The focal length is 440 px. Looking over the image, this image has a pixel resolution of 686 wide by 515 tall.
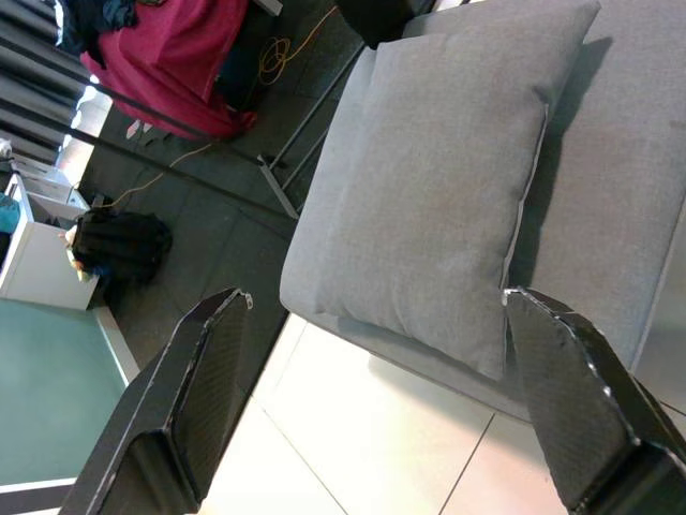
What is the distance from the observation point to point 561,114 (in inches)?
21.38

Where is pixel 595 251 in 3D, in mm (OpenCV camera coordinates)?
(270, -4, 487)

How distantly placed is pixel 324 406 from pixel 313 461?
0.143 meters

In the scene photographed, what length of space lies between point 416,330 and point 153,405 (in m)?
0.463

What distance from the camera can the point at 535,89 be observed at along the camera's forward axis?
0.485 metres

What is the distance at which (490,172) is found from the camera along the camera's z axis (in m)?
0.483

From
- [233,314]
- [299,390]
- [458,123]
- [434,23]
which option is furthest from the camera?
[299,390]

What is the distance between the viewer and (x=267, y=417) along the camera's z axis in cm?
130.2

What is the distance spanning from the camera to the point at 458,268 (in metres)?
0.478

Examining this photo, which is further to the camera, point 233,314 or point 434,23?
point 434,23

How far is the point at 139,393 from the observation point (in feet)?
0.240

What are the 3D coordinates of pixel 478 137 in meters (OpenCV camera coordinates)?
(0.145, -0.130, 0.496)

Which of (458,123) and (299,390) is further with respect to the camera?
(299,390)

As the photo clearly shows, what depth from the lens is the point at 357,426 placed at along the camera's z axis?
108.9cm

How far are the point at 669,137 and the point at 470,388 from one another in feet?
1.163

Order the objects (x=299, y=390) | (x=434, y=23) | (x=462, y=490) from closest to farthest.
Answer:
(x=434, y=23), (x=462, y=490), (x=299, y=390)

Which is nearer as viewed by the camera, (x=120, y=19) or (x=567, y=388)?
(x=567, y=388)

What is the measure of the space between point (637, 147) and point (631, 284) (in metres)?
0.151

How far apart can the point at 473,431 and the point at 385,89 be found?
68.3 cm

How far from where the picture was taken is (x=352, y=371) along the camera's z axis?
3.733 feet

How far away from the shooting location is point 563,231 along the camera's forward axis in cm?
51.0

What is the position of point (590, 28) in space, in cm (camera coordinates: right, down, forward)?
(30.0, -28.0, 55.4)

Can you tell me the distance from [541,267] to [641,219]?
11.0cm
